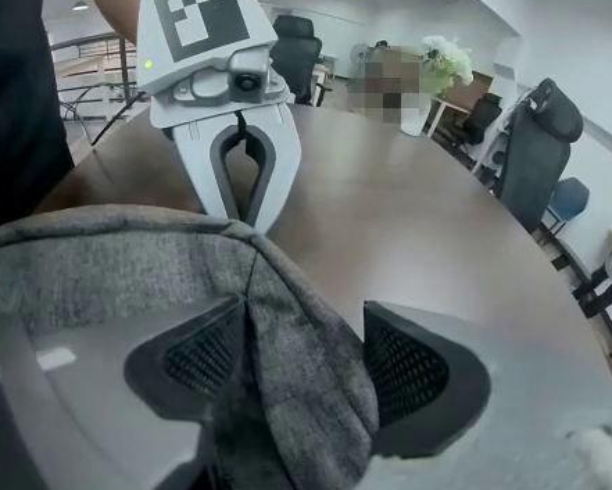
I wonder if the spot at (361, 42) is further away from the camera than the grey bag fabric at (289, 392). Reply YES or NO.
YES
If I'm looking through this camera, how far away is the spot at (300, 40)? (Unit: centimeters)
Around 118.0 cm
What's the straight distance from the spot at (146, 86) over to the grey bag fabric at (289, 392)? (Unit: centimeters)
Around 18.3 cm
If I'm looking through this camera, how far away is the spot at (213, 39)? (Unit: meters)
Around 0.080 m
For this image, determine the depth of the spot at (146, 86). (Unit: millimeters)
Around 83 mm
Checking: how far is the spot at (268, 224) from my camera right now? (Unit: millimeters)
Around 150 mm
